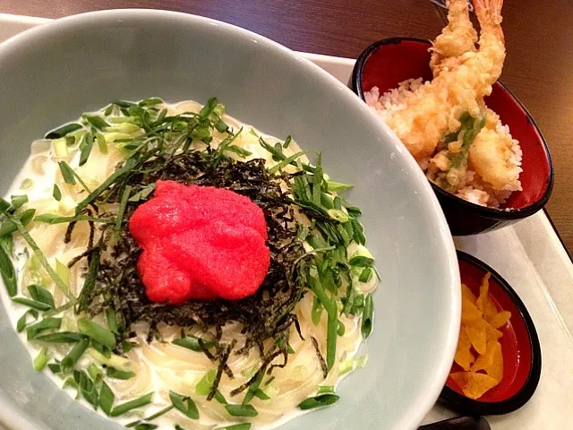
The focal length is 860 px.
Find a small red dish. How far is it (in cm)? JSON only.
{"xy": [501, 100], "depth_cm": 49.2}
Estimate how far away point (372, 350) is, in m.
0.359
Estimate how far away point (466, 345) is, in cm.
40.3
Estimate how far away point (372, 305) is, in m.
0.370
